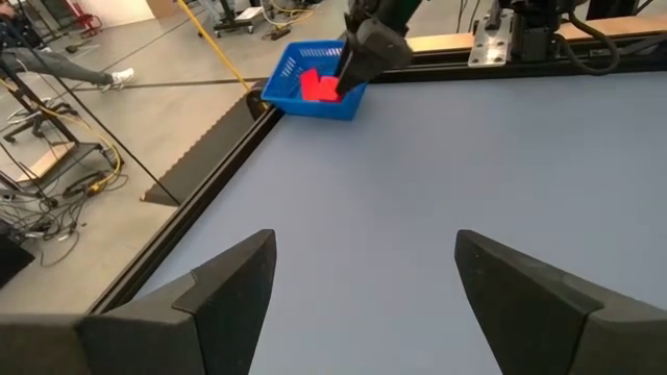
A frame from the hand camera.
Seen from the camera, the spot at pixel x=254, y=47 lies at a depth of 3.566 meters.
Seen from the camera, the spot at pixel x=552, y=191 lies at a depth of 0.316 meters.
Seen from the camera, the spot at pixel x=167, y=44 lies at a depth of 4.554 meters.
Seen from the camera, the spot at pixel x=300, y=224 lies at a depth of 0.370 meters.
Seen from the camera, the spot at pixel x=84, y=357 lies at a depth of 0.037 meters.
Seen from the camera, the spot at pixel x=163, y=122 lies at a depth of 2.777 meters.
